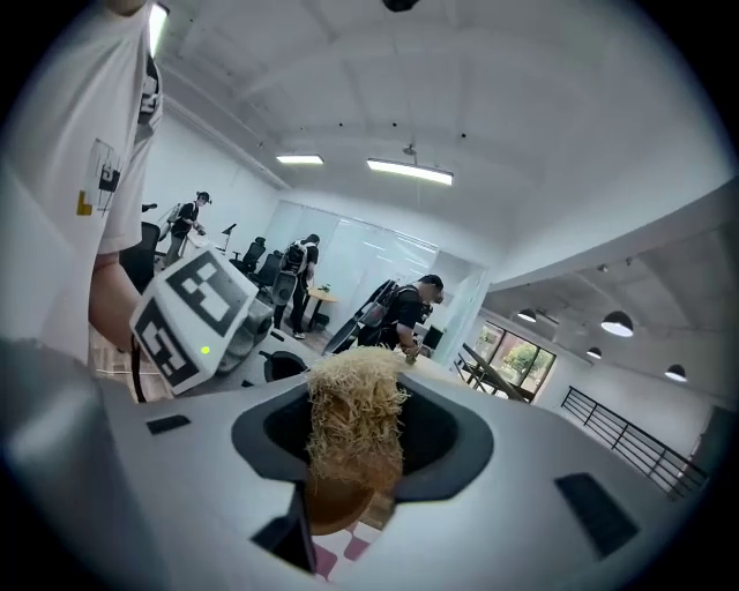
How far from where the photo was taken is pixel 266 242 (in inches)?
173.11

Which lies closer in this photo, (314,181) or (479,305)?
(479,305)

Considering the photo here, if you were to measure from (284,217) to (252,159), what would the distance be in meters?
1.667

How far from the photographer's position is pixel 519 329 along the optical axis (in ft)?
15.079

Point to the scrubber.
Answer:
(353,432)

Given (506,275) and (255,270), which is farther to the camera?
(255,270)

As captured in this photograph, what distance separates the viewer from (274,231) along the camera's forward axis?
171.34 inches

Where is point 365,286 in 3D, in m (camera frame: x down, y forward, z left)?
(-0.056, 3.472, -0.005)

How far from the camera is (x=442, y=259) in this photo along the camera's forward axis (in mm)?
3116

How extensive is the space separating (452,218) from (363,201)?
1.874 m

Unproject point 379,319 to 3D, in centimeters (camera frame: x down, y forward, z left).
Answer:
(23.2, 135.5, -11.1)

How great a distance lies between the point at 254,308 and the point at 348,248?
11.912ft

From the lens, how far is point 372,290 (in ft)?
11.241

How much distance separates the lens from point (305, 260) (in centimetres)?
227.3

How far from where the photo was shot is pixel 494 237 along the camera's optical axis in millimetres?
2641

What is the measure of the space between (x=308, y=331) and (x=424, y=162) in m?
3.698

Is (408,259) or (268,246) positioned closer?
(408,259)

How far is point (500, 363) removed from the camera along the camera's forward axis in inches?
208.32
